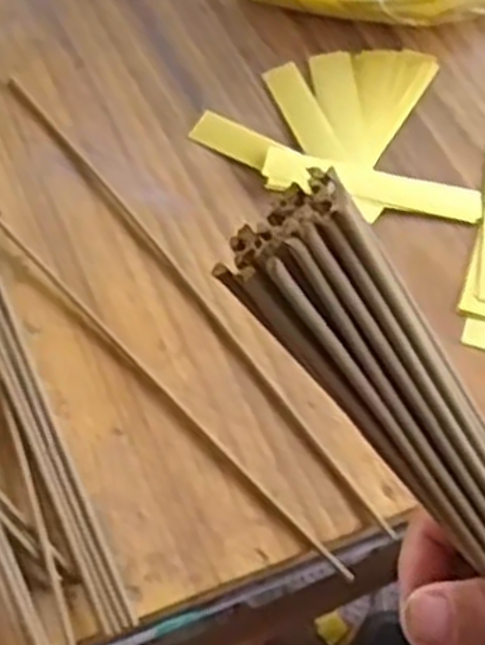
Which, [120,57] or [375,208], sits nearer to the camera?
[375,208]

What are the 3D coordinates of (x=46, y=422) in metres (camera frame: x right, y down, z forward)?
(-0.083, 0.042, 0.409)

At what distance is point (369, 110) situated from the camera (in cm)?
51.5

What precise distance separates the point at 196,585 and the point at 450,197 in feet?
0.780

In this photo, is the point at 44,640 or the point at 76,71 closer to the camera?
the point at 44,640

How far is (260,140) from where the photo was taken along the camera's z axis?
0.497m

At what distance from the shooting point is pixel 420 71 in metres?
0.535

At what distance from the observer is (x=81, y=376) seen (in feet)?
1.385

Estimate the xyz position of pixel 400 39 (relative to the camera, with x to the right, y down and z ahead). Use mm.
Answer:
(94, -169, 555)

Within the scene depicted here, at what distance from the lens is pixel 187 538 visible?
15.10 inches

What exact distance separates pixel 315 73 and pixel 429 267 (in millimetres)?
144

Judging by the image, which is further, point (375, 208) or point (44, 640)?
point (375, 208)

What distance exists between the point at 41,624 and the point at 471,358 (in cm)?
21.8

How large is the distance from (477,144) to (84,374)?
0.810 ft

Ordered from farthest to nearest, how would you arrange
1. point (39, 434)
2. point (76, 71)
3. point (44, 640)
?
point (76, 71) → point (39, 434) → point (44, 640)

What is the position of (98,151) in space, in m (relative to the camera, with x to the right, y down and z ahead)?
(-0.075, -0.090, 0.497)

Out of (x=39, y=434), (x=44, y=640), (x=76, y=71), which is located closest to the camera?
(x=44, y=640)

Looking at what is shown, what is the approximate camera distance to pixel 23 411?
410mm

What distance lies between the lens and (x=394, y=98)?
0.521 m

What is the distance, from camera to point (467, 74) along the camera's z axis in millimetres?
543

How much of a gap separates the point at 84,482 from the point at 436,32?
1.111ft

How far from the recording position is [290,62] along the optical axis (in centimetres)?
54.0

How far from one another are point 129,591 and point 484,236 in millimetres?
244
